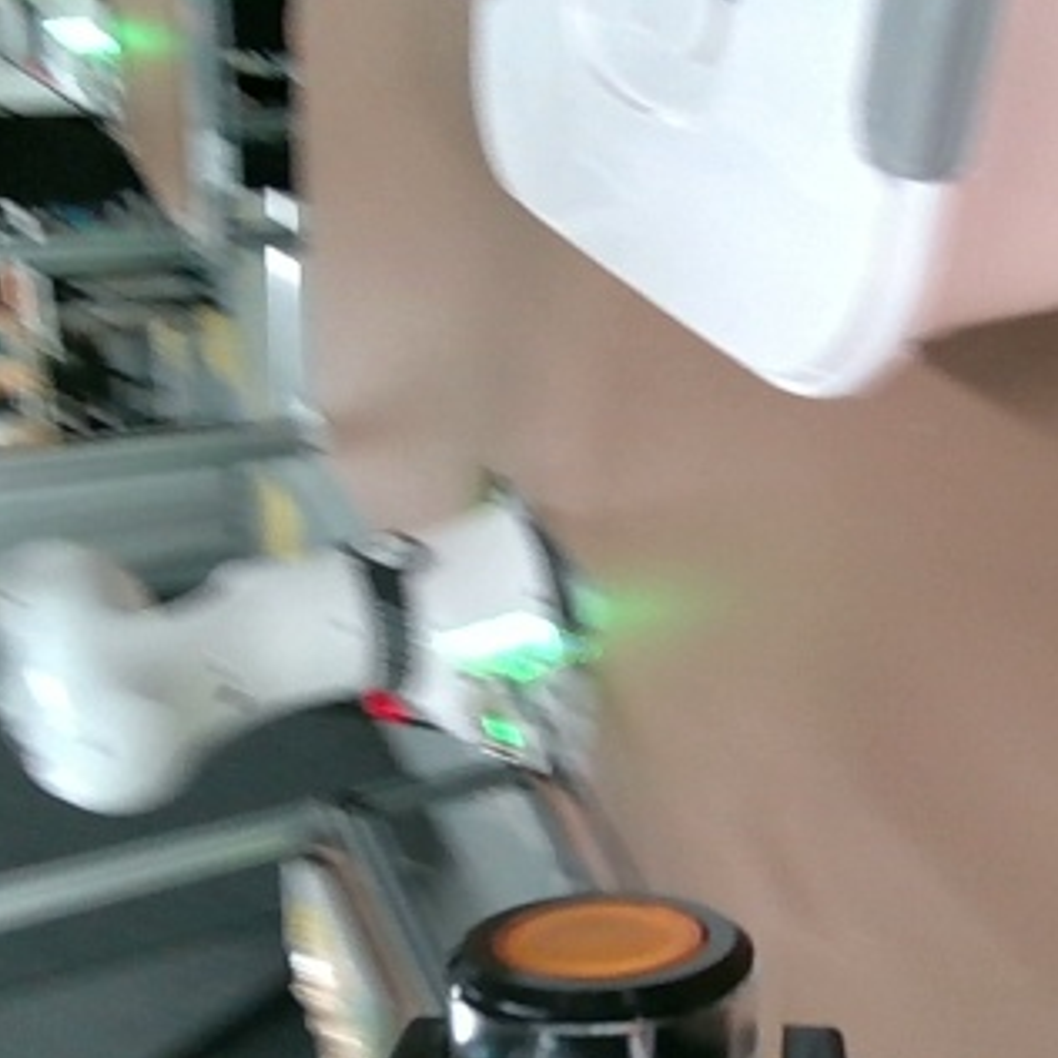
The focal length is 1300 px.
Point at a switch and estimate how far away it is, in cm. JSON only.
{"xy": [597, 1049], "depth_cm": 12.8}
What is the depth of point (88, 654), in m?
0.891
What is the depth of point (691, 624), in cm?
84.9
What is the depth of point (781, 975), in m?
0.828
